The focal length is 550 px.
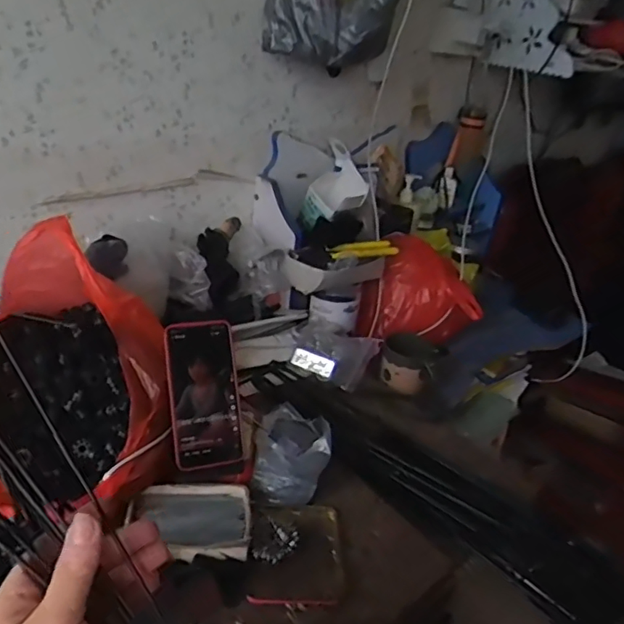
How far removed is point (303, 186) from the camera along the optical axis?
3.619 feet

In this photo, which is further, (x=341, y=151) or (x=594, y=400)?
(x=594, y=400)

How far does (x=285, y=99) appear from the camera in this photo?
1.002 metres

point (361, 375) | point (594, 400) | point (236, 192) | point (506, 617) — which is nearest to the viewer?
point (361, 375)

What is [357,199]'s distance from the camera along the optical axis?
1.036 metres

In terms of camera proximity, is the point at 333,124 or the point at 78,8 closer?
the point at 78,8

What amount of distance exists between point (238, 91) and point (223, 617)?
78.4 centimetres

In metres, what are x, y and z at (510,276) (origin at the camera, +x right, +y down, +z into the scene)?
(0.554, -0.098, 1.534)

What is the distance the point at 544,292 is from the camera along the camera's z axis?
1.414m

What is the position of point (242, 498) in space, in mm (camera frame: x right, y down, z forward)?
(-79, 214, 630)

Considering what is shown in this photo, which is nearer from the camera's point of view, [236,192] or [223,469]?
[223,469]

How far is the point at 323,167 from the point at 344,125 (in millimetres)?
95

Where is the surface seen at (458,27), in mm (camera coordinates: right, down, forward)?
(305, -589, 1140)

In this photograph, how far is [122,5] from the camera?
75.2 centimetres

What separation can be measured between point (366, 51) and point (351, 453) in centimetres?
71.5

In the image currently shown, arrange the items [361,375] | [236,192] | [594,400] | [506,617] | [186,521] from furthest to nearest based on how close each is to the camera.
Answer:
[594,400]
[506,617]
[236,192]
[361,375]
[186,521]

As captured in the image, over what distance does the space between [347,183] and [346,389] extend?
404 mm

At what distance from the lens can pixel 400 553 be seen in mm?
605

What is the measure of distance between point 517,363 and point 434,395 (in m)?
0.534

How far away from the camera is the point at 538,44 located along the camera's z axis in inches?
46.98

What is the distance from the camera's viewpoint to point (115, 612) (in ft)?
0.999

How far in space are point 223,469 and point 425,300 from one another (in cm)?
54.9

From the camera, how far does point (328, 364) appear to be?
89.7cm
